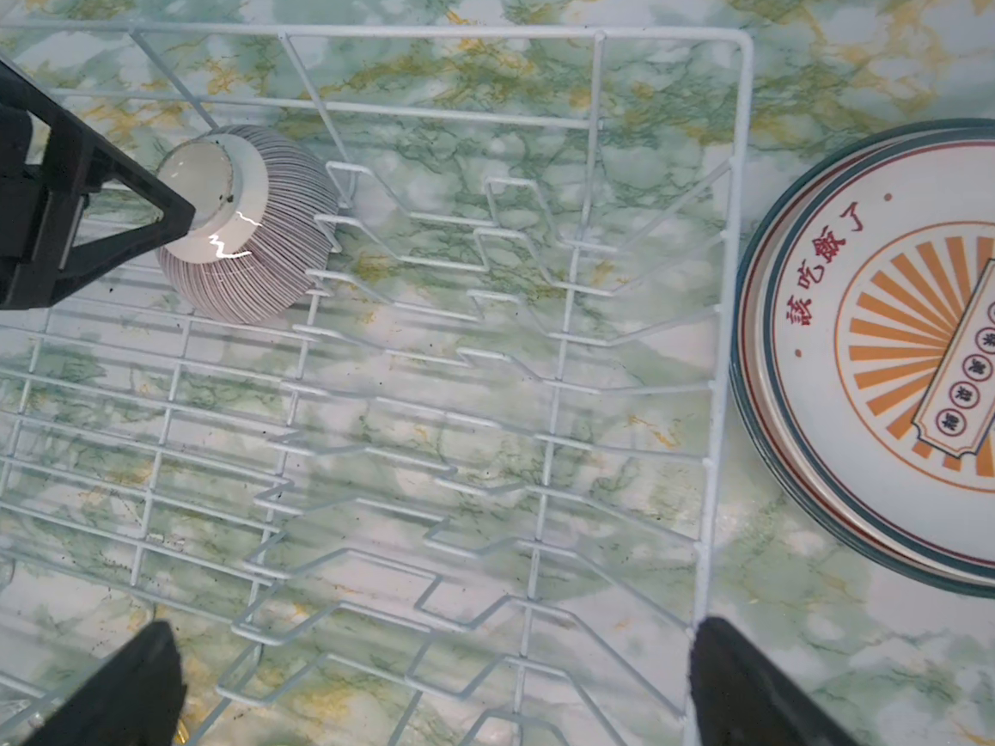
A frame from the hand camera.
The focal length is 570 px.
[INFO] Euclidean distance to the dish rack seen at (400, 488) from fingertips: 9.5 in.
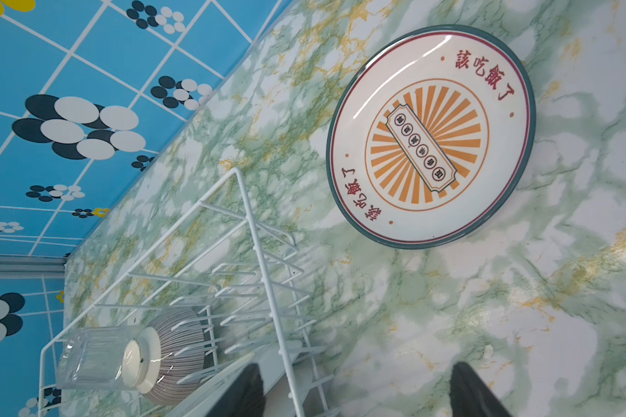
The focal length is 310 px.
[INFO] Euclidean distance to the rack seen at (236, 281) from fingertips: 14.3 in.
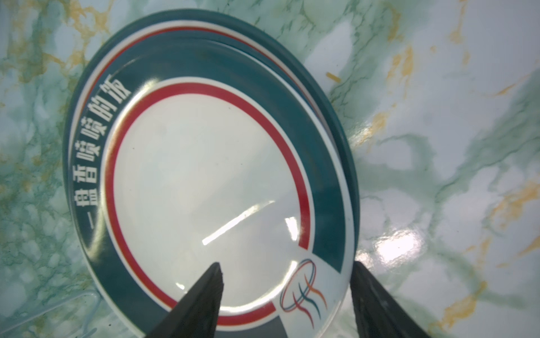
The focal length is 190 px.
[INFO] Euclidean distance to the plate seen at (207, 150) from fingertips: 3.2 in.
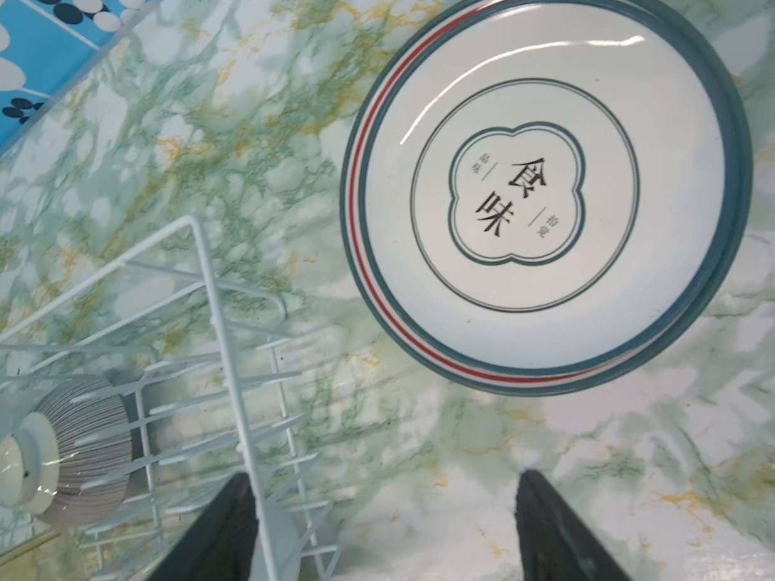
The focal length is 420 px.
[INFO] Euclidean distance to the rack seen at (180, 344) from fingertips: 12.6 in.
